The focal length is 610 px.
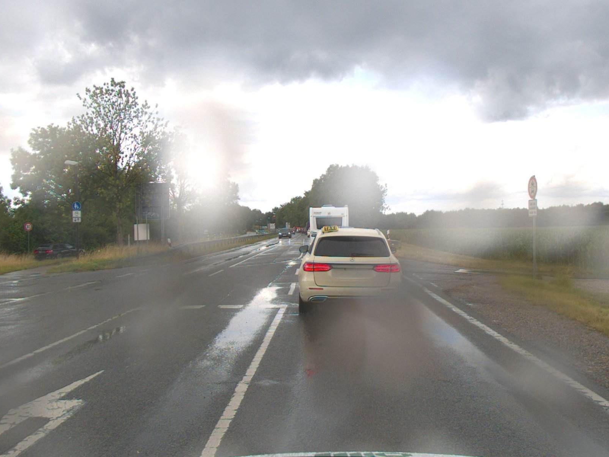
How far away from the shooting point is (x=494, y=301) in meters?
13.2

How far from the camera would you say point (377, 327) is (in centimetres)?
967

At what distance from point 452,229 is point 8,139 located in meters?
41.1

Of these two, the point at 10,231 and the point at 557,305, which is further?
the point at 10,231

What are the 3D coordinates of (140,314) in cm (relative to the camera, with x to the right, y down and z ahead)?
(-300, 151, 1140)

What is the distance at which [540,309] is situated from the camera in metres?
12.3

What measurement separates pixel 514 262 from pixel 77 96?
32.1m

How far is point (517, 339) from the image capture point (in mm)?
8576

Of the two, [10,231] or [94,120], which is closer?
[94,120]

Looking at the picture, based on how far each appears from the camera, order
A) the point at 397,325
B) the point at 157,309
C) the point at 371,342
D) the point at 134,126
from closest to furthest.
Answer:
the point at 371,342 < the point at 397,325 < the point at 157,309 < the point at 134,126

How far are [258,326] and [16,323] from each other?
15.9 ft

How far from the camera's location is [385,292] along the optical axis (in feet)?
32.5

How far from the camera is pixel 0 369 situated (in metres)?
7.18

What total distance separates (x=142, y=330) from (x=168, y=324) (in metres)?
0.76

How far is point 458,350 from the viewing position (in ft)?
26.0

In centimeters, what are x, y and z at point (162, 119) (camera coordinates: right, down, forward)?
(-1044, -764, 4576)

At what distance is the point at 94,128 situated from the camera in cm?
4564

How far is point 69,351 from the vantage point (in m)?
8.39

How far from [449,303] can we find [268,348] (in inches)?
220

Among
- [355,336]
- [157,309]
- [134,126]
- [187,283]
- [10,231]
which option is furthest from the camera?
[10,231]

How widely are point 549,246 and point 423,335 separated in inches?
883

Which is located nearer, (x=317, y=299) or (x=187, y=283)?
(x=317, y=299)

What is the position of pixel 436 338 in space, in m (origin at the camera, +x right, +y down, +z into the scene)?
(1.90, 1.52, 8.82)
